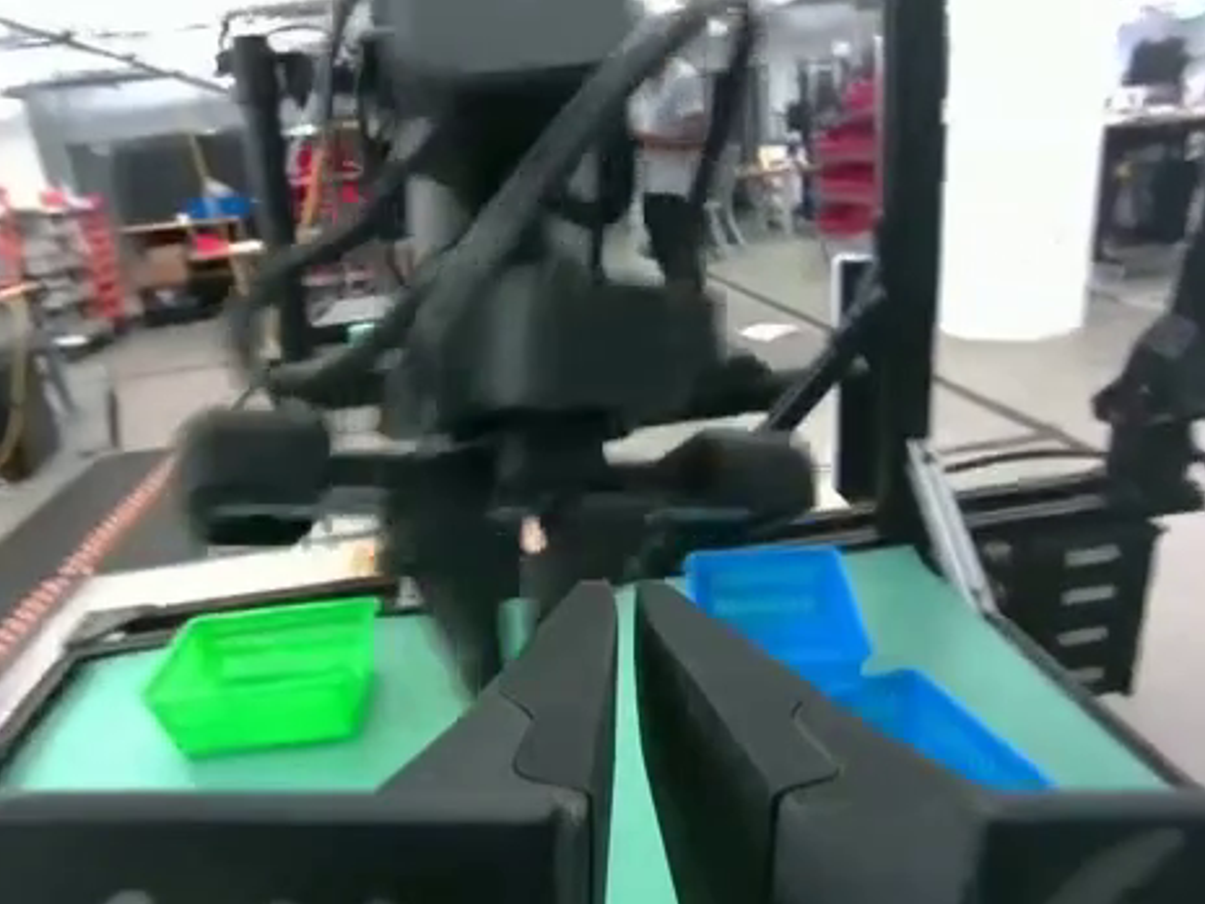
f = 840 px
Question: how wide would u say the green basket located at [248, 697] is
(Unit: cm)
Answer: ~16.1 centimeters

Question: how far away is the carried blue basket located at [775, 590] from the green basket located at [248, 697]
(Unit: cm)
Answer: ~40.1 centimeters

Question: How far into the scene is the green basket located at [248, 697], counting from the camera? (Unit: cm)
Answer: ~58.0 centimeters

